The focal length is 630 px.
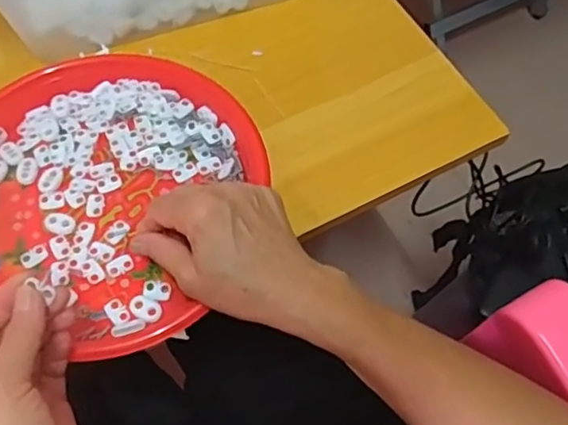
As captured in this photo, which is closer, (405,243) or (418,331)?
(418,331)

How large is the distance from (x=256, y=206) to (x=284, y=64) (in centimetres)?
16.9

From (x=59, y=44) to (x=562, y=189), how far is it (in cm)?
49.3

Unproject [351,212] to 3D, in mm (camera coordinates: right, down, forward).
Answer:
(49, 0, 461)

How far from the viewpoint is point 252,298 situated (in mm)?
370

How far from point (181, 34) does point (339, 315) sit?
0.294m

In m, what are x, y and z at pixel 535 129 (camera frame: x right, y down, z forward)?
(0.470, -0.155, 1.195)

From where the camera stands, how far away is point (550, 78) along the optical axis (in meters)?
1.168

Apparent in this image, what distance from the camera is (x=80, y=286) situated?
1.400 feet

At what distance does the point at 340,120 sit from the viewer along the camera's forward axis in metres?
0.486

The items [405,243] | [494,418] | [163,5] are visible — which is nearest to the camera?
[494,418]

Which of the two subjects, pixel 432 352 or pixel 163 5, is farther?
pixel 163 5

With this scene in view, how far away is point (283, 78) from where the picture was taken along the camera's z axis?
507 millimetres

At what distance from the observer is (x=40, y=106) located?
1.606 feet

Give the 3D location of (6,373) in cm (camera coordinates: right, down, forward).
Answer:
(-13.7, 7.9, 30.4)

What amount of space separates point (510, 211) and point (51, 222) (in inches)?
17.56

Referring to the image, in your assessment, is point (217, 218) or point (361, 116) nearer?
point (217, 218)

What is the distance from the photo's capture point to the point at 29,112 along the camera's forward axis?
48.8 centimetres

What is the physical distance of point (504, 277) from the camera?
0.613 meters

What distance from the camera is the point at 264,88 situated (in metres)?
0.503

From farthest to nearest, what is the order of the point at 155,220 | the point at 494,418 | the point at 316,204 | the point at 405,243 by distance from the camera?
the point at 405,243 → the point at 316,204 → the point at 155,220 → the point at 494,418

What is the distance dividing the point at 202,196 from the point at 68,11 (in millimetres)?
262

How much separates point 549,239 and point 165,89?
401 mm
